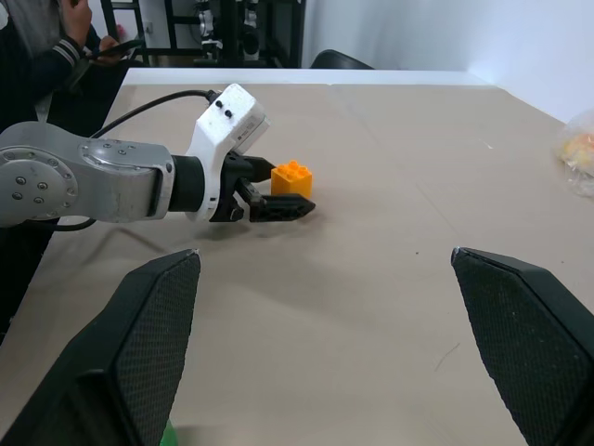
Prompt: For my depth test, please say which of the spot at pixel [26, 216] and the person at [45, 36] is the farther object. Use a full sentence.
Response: As for the spot at pixel [26, 216] and the person at [45, 36], the farther away is the person at [45, 36].

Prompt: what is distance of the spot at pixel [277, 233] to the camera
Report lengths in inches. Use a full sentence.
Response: The z-distance from the camera to the spot at pixel [277, 233] is 13.8 inches.

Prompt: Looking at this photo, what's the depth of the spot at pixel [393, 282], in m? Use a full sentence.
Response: The spot at pixel [393, 282] has a depth from the camera of 0.311 meters.

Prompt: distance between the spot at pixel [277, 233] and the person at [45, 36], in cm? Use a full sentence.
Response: The person at [45, 36] lies at a distance from the spot at pixel [277, 233] of about 92.1 centimeters.

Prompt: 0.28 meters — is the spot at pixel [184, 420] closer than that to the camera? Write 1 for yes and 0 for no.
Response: 1

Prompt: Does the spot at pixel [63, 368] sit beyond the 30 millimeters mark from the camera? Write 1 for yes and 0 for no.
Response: 1

